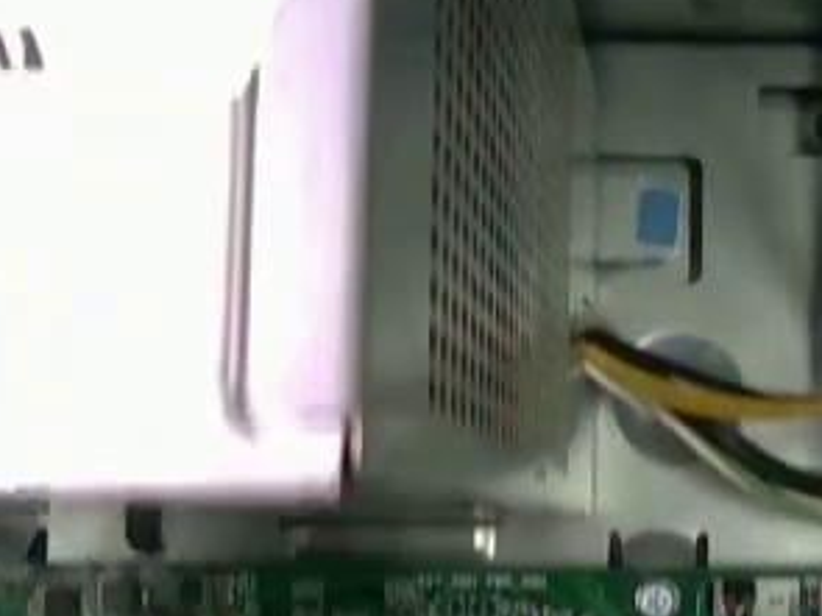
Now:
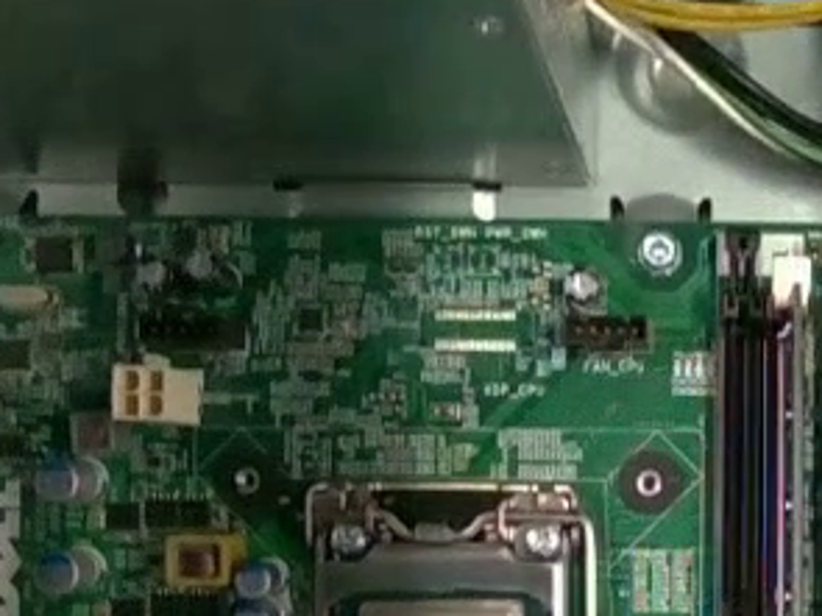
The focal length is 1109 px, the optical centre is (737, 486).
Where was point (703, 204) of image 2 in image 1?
[700, 541]
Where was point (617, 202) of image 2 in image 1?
[615, 537]
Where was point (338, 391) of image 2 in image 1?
out of view
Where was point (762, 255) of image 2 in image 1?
[758, 603]
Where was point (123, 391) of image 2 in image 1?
out of view
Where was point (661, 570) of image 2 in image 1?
out of view
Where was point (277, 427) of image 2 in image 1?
out of view
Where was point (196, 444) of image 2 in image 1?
out of view
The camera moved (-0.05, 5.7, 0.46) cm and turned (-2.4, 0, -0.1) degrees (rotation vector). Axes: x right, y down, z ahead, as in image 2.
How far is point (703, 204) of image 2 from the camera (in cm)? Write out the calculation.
Same point in image 1: (700, 541)
Lens distortion: small
With the camera's turn undone = (700, 541) rotated by (2.4, 0, 0.1) degrees = (700, 494)
Disparity in y = 494 - 204 = 290 px
Pixels from centre = 494 - 486 = 8 px
Depth = (focal length * move down - pixels from centre * move ahead) / disparity = (1109 * 5.7 - 8 * 0.46) / 290 = (6321.3 - 3.68) / 290 = 6317.62 / 290 = 21.8 cm
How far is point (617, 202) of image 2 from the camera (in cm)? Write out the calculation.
Same point in image 1: (615, 537)
Lens distortion: small
With the camera's turn undone = (615, 537) rotated by (2.4, 0, 0.1) degrees = (615, 490)
Disparity in y = 490 - 202 = 288 px
Pixels from centre = 490 - 486 = 4 px
Depth = (focal length * move down - pixels from centre * move ahead) / disparity = (1109 * 5.7 - 4 * 0.46) / 288 = (6321.3 - 1.84) / 288 = 6319.46 / 288 = 21.9 cm
